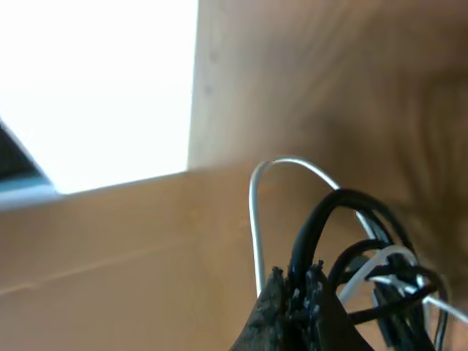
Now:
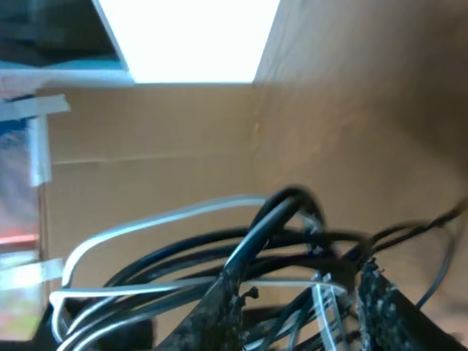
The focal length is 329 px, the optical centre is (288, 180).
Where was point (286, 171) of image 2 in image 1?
[229, 251]
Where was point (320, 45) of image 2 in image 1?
[228, 128]
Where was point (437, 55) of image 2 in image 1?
[308, 120]
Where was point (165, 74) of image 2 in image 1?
[94, 180]
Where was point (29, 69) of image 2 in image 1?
out of view
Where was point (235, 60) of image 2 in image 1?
[163, 153]
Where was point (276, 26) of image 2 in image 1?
[194, 117]
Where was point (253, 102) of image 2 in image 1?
[189, 189]
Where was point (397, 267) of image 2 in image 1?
hidden
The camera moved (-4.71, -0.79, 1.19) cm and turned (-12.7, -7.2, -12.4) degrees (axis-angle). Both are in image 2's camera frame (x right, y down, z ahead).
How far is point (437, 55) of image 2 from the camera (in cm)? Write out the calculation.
Same point in image 1: (308, 120)
Lens distortion: small
Corrected for the turn = (308, 120) rotated by (12.7, 7.2, 12.4) degrees = (375, 50)
Shift in x = 375 − 437 = -62 px
Pixels from centre = 375 − 288 = 87 px
Depth = (focal length × move right − pixels from centre × move ahead) ÷ shift = (329 × (-4.71) − 87 × 1.19) ÷ (-62) = (-1549.59 − 103.53) ÷ (-62) = -1653.12 ÷ (-62) = 26.7 cm
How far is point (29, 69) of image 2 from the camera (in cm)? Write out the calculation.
Same point in image 1: out of view, so can't triangulate
Estimated depth ≈ 88.2 cm
